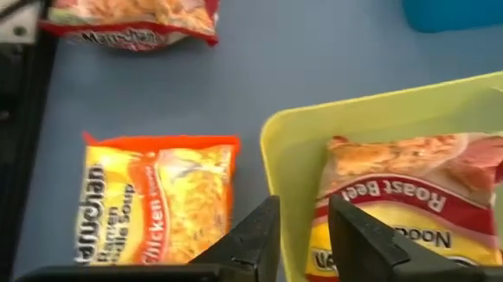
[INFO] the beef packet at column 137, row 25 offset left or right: Left: 11.9 centimeters.
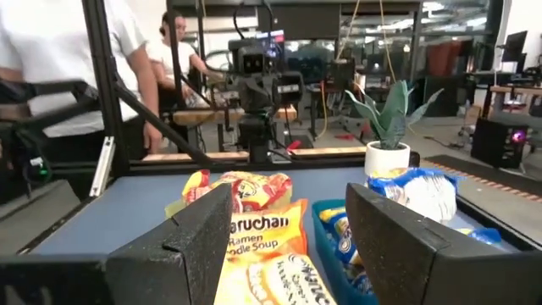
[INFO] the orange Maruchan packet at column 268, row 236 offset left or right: Left: 1.3 centimeters.
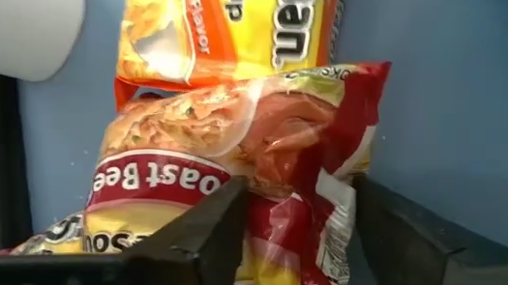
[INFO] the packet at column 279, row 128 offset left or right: Left: 0.8 centimeters.
